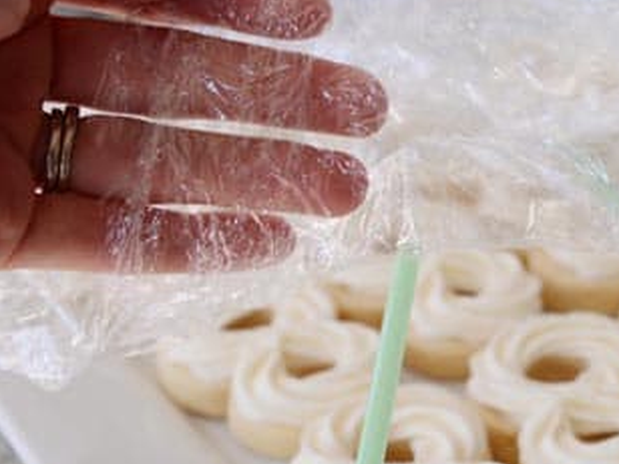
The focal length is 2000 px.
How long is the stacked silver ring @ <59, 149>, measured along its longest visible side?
approx. 2.0 cm
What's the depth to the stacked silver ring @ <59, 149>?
approx. 47.7 cm
